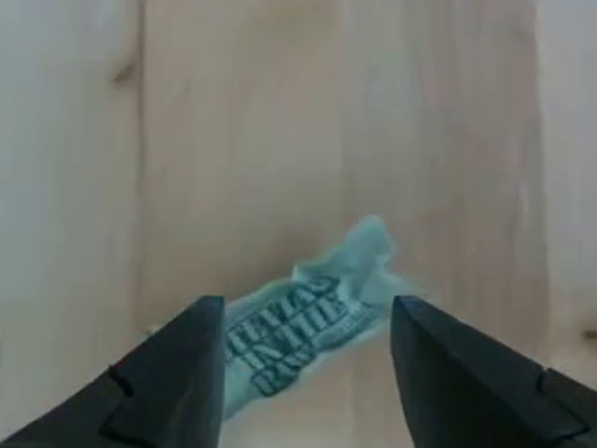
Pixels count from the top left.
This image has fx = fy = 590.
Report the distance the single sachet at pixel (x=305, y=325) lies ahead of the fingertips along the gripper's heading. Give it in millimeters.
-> 12 millimeters.
